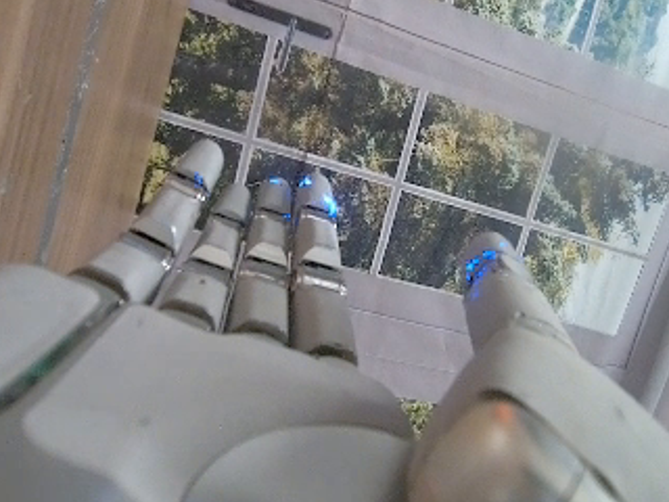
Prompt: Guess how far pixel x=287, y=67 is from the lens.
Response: I'd say 0.544 meters.

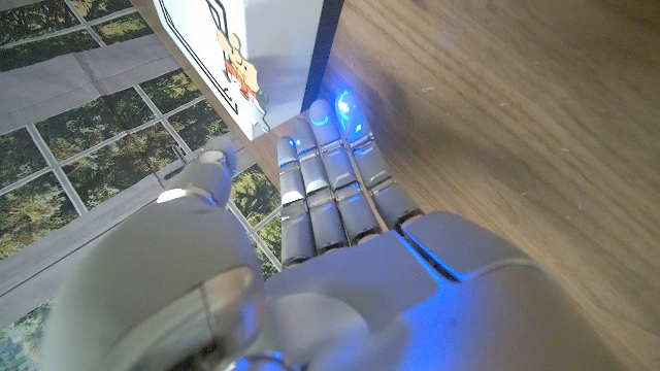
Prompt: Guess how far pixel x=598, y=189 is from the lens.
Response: I'd say 0.111 meters.

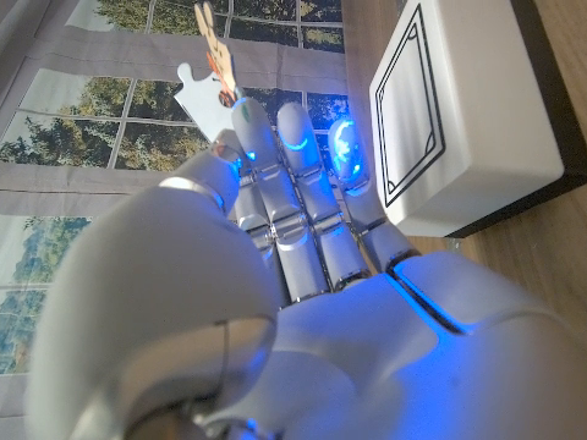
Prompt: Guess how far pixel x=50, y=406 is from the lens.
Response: I'd say 0.038 meters.

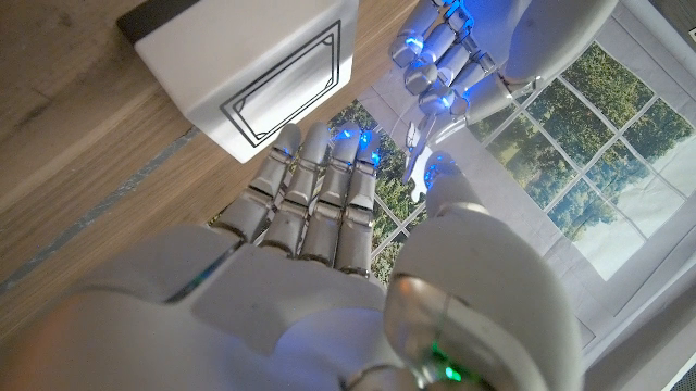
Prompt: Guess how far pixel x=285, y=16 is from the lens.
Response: I'd say 0.179 meters.

